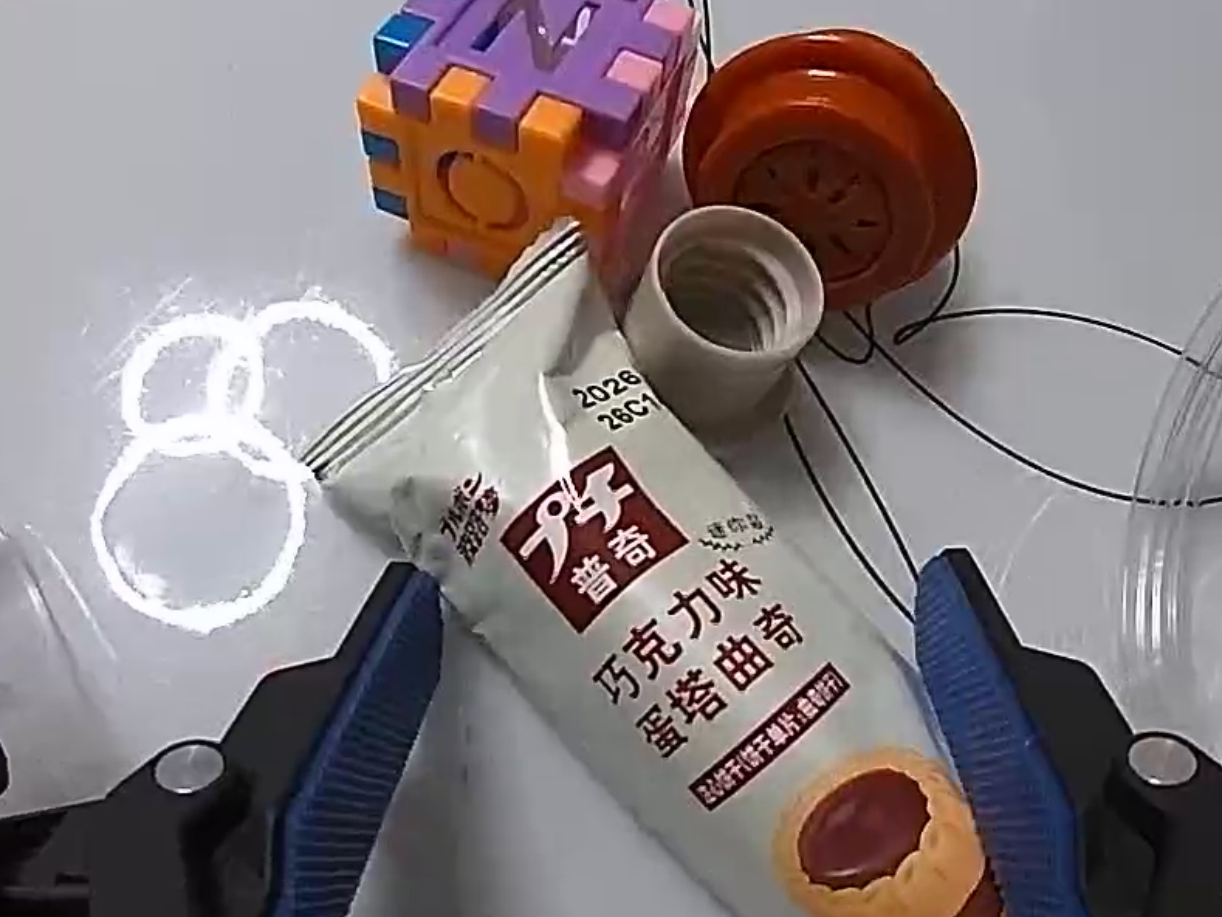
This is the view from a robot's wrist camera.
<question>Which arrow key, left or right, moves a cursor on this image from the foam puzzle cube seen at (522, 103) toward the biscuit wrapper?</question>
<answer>Right.</answer>
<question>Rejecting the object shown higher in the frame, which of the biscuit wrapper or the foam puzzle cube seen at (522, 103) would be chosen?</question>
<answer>The biscuit wrapper.</answer>
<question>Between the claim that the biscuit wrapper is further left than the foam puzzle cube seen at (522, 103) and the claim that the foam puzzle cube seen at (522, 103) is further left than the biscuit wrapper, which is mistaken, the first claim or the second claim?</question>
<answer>The first claim.</answer>
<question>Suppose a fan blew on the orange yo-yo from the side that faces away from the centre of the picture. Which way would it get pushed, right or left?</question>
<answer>Left.</answer>
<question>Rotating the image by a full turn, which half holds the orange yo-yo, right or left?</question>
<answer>Right.</answer>
